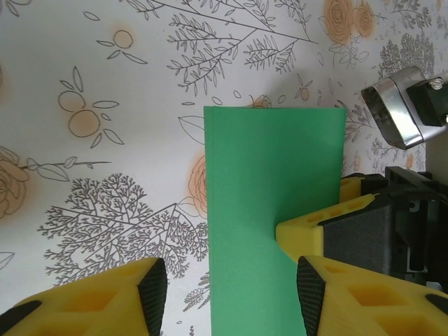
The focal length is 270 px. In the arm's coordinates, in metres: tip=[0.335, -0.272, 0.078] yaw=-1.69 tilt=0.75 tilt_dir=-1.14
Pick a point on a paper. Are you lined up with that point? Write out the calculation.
Paper: at (273, 169)
Spot straight below the gripper: (157, 227)
Error right in the image ≈ 0.068 m
Error up in the image ≈ 0.027 m
Image right, in the arm's axes = (cos(yaw), sin(yaw)) = (cos(-1.69), sin(-1.69)) = (-0.119, -0.993)
Image up, in the arm's axes = (-sin(yaw), cos(yaw)) = (0.993, -0.119)
Move = error right × image right + error up × image up = 0.068 × (-0.119, -0.993) + 0.027 × (0.993, -0.119) = (0.019, -0.071) m
Goal = tip + move = (0.335, -0.272) + (0.019, -0.071) = (0.354, -0.343) m
Distance to move = √(0.019² + (-0.071)²) = 0.073 m
Lined up (within 0.02 m)? 0.073 ≥ 0.02, so no
